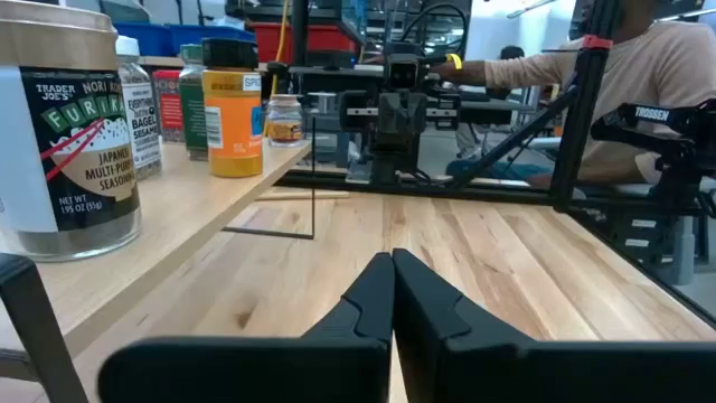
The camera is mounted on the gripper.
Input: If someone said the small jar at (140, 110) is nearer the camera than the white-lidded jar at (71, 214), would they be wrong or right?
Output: wrong
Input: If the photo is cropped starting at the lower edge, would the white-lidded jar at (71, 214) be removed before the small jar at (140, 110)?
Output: yes
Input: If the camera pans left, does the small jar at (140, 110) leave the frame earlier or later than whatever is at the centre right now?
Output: later
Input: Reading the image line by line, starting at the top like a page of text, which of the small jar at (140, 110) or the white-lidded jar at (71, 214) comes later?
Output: the white-lidded jar
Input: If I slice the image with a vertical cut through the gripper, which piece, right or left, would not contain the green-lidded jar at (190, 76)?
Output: right
